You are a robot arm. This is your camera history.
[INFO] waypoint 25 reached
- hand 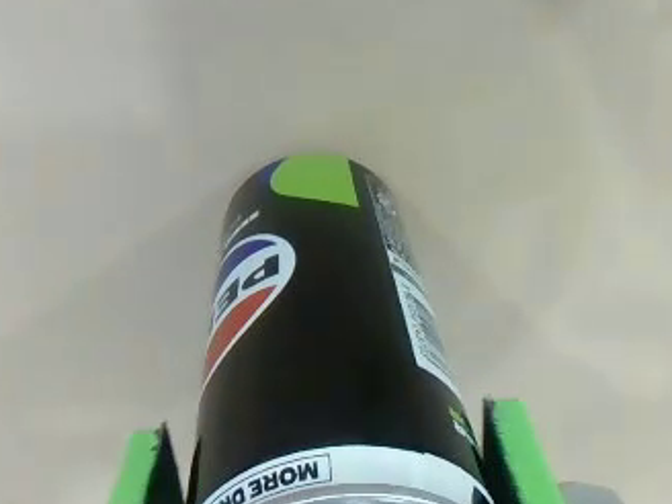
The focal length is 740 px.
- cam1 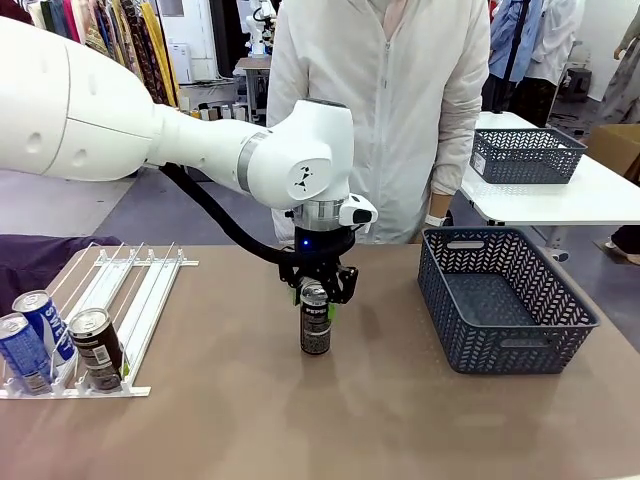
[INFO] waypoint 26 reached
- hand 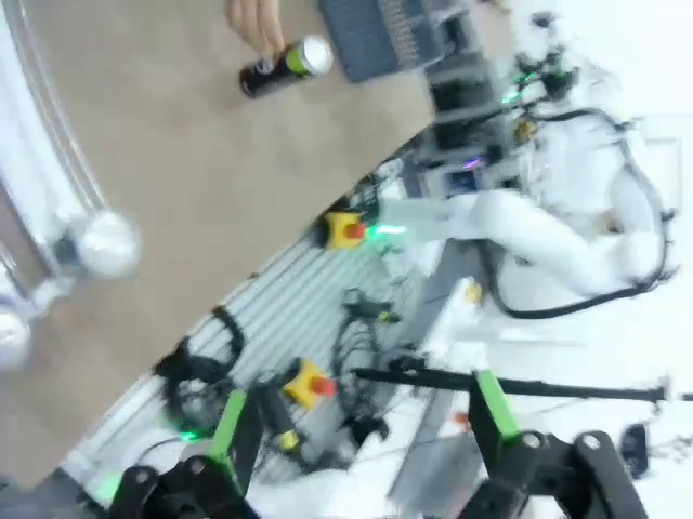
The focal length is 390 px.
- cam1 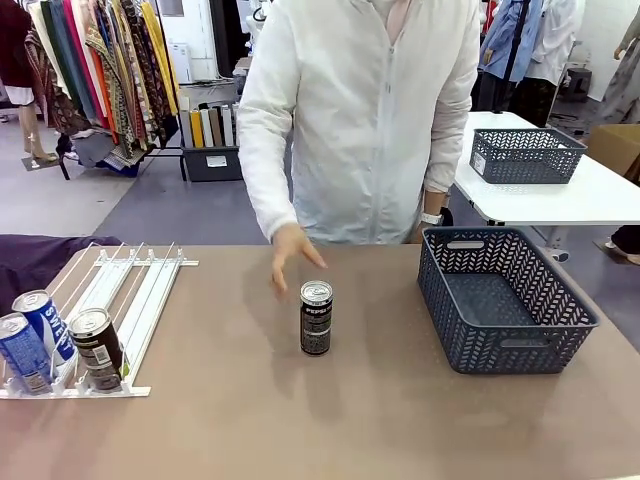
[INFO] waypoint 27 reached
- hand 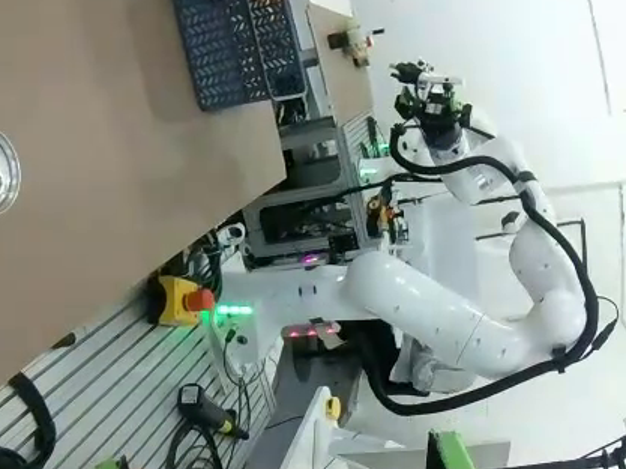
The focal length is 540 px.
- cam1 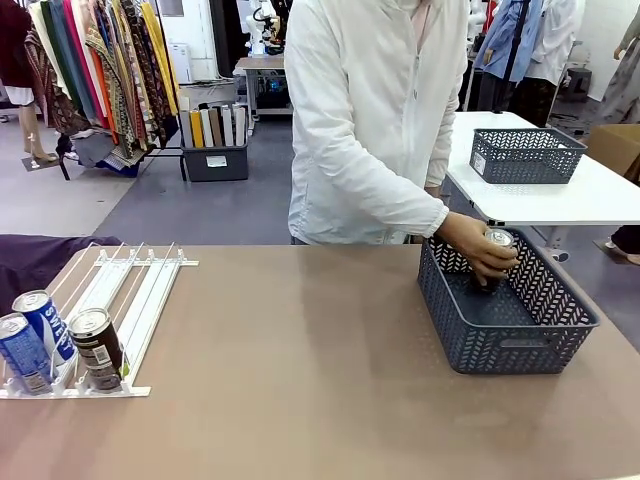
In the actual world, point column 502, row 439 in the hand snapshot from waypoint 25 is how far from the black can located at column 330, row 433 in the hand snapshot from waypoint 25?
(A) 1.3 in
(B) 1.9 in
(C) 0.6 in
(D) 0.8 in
(A) 1.3 in
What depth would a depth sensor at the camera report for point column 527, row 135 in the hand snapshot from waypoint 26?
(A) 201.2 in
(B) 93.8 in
(B) 93.8 in
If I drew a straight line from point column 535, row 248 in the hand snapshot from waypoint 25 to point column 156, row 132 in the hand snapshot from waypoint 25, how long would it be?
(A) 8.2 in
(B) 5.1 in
(B) 5.1 in
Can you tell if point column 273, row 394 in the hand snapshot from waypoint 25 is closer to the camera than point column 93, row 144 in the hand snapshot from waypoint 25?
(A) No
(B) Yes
(B) Yes
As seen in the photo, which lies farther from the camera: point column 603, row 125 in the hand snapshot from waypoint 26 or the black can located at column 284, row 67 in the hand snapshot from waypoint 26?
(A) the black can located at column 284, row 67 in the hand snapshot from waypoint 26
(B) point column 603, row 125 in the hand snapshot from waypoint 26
(B) point column 603, row 125 in the hand snapshot from waypoint 26
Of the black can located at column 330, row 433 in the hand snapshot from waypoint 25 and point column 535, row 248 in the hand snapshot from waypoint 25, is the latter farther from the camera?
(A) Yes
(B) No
(A) Yes
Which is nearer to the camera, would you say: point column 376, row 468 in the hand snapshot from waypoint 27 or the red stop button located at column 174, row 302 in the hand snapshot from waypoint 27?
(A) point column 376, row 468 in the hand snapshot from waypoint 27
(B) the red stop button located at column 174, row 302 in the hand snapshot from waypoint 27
(B) the red stop button located at column 174, row 302 in the hand snapshot from waypoint 27
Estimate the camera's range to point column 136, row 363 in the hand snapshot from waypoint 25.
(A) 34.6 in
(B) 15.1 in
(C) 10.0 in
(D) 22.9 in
(C) 10.0 in
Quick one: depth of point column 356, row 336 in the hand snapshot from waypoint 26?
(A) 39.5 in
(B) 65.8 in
(A) 39.5 in
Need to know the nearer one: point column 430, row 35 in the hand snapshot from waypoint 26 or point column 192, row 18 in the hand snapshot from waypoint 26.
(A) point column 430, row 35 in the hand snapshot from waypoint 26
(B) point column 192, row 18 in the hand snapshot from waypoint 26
(B) point column 192, row 18 in the hand snapshot from waypoint 26
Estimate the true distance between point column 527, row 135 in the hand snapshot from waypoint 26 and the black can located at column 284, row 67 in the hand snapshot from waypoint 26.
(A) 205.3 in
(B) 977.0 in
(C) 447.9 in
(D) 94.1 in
(D) 94.1 in
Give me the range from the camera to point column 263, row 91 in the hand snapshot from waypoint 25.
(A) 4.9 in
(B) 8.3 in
(B) 8.3 in
